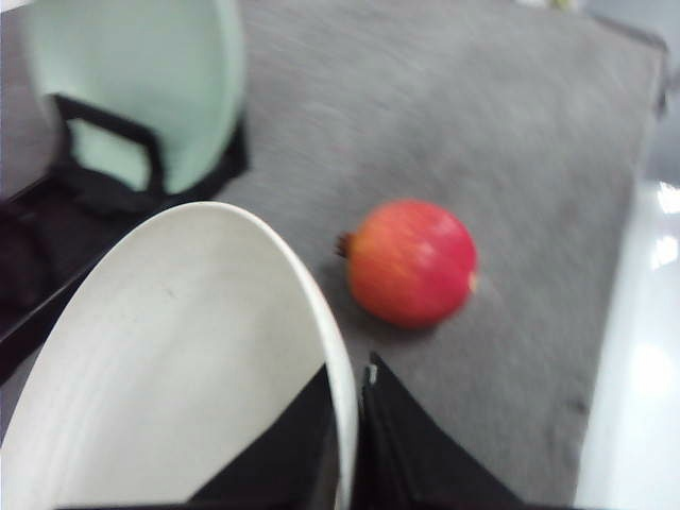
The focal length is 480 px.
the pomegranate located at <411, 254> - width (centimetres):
7.7
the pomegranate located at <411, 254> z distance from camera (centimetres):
26.9
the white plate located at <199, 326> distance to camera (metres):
0.208
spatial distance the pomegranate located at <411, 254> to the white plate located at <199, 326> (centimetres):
12.0
